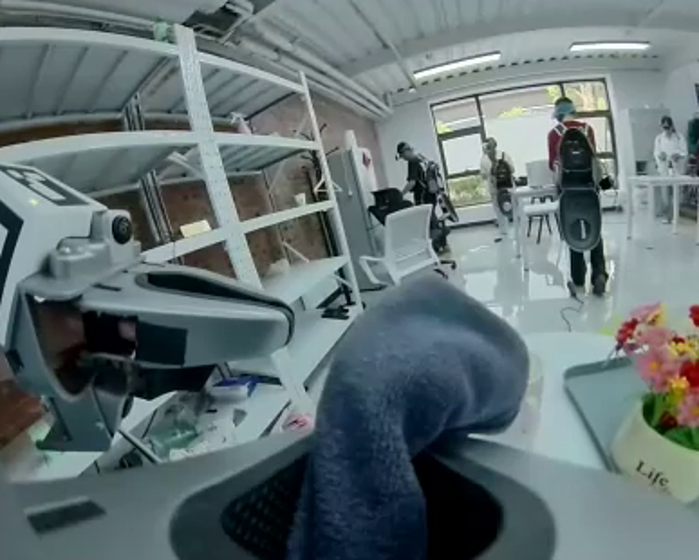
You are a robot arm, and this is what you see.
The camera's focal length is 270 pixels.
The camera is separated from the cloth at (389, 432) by 6.8 centimetres.
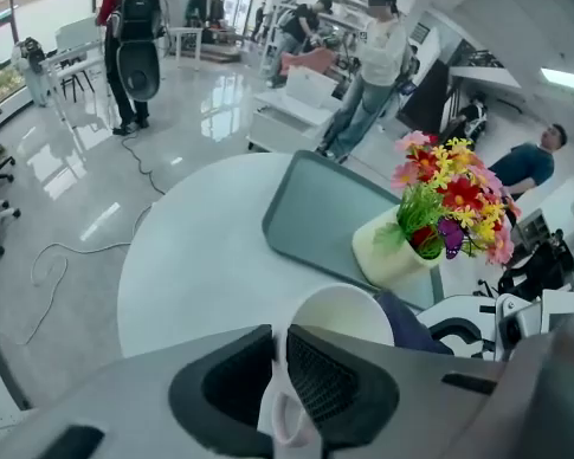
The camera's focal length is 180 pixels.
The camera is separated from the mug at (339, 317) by 12.4 centimetres.
